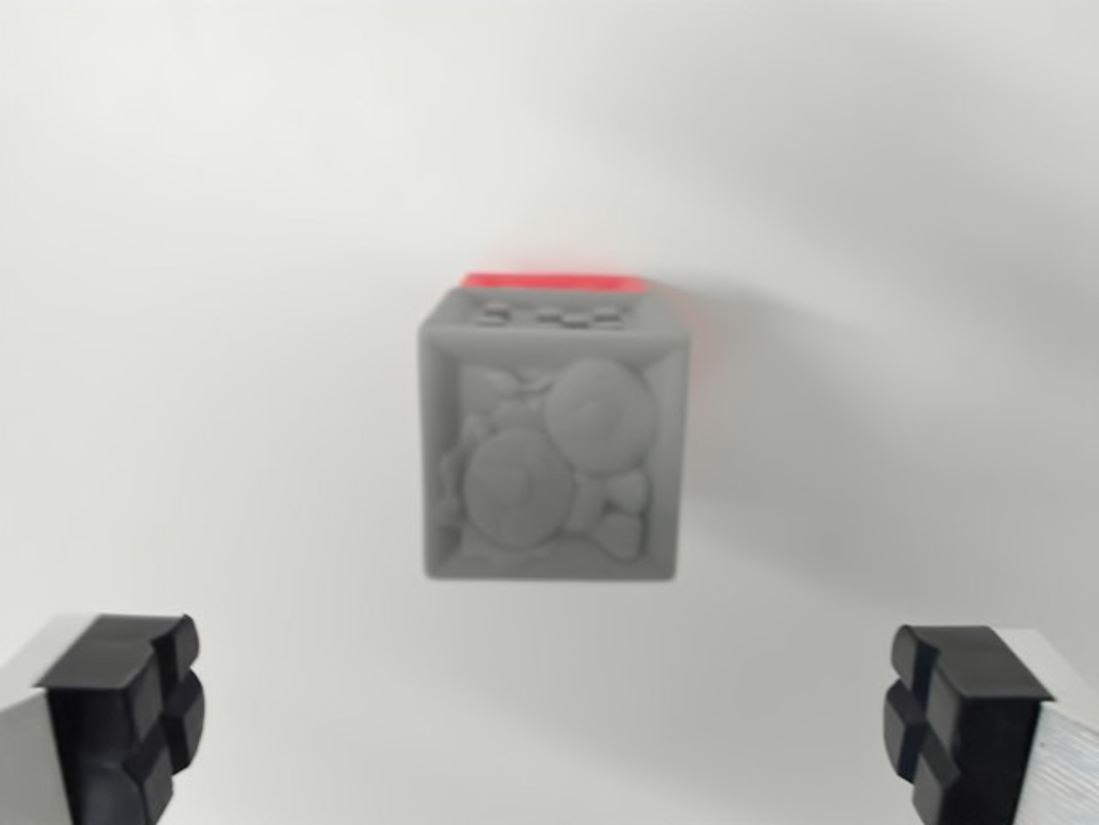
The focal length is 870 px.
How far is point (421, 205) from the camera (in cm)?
26.9
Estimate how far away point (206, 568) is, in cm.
30.4
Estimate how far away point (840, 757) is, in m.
0.323
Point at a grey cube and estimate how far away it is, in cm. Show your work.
Pixel: (555, 387)
Edge pixels: (423, 432), (683, 435)
Apparent span = √((683 - 423)² + (435 - 432)²) = 260 px
Physical span ≈ 5.3 cm
Distance = focal length × physical span / apparent span = 870 × 5.3 / 260 = 17.7 cm
